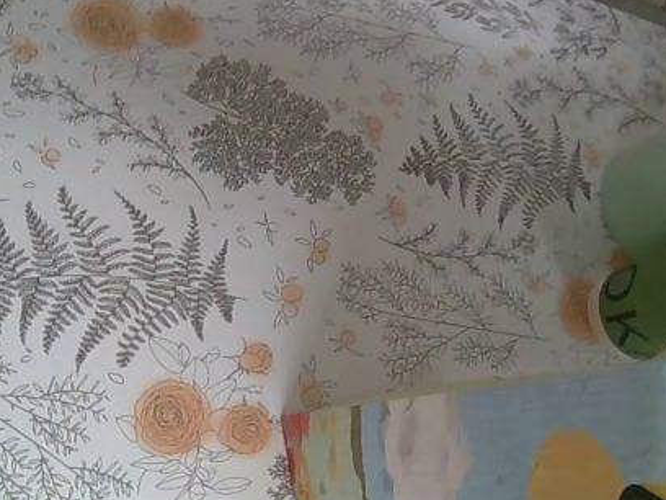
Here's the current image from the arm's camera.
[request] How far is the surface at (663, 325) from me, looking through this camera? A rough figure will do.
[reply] 393 mm
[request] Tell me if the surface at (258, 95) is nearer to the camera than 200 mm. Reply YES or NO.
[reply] NO
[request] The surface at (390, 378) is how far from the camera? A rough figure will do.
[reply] 386 mm
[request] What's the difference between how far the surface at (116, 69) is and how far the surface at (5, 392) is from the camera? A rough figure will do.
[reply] 72 mm
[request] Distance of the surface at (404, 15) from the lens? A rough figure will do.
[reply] 473 mm
